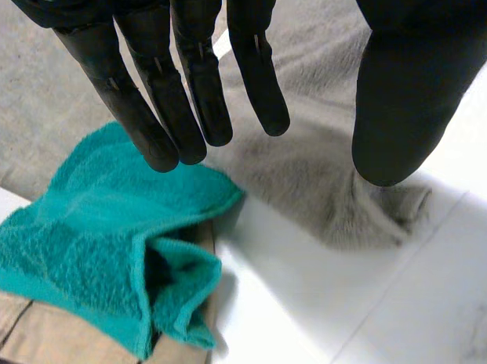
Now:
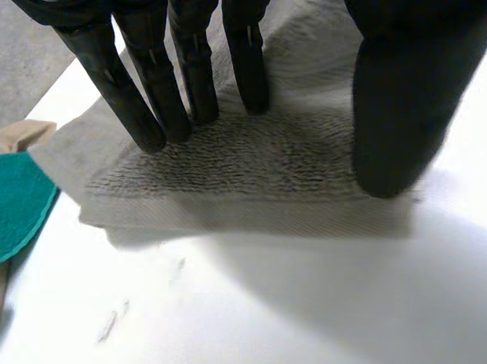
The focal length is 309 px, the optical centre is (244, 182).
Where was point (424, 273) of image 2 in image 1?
out of view
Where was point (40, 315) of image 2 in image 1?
[290, 288]
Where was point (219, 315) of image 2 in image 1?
out of view
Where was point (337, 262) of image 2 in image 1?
out of view
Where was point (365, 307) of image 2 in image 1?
out of view
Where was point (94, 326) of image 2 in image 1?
[435, 326]
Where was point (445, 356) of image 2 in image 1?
out of view
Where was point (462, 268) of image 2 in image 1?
out of view
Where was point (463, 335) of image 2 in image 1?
out of view
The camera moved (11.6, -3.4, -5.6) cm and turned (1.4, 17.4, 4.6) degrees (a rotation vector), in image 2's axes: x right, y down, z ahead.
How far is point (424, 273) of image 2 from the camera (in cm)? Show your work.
Same point in image 1: out of view, so can't triangulate
Depth by eye: about 10.1 cm
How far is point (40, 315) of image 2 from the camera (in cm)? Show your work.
Same point in image 1: (290, 288)
Lens distortion: small
With the camera's turn undone = (290, 288) rotated by (-1.4, -17.4, -4.6) degrees = (204, 296)
Disparity in x = 204 - 40 = 164 px
Pixels from centre = 204 - 244 = -40 px
Depth = (focal length * move right - pixels from centre * move ahead) / disparity = (309 * 11.6 - (-40) * (-5.6)) / 164 = (3584.4 - 224) / 164 = 3360.4 / 164 = 20.5 cm
